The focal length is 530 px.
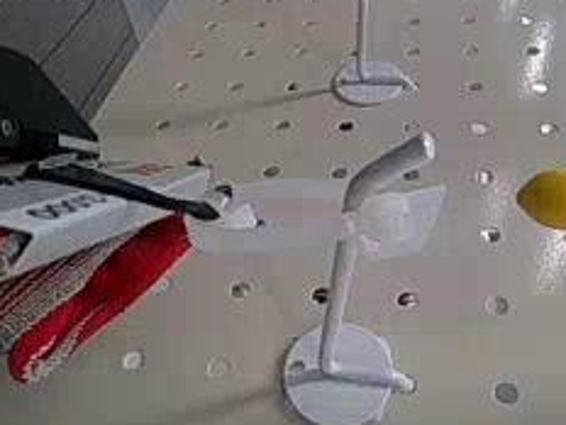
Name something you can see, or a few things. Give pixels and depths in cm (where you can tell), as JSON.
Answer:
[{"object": "red glove", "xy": [76, 296]}, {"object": "card", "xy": [40, 199]}, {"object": "hook", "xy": [391, 164], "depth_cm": 8.2}]

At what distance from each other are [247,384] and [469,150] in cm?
12.8

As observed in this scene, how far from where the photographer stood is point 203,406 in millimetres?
162

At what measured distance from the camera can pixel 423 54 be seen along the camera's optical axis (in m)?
0.261

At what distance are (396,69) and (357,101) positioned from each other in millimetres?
29

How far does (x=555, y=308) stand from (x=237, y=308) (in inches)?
4.08

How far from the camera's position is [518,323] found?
16.3 centimetres

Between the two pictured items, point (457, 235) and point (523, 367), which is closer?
point (523, 367)

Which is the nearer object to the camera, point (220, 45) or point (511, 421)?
point (511, 421)

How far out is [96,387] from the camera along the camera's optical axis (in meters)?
0.171

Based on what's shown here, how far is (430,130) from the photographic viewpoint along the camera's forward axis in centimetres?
22.5

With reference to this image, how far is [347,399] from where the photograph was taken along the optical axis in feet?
0.503

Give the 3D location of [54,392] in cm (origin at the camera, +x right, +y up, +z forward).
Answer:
(-7.2, -5.7, 17.2)

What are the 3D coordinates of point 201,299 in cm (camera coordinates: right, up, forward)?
(-2.8, -3.0, 18.7)

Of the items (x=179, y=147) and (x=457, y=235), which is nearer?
(x=457, y=235)

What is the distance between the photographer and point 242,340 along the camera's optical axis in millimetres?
174

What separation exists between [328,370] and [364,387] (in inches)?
0.47

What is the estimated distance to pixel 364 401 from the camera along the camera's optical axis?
0.152 metres
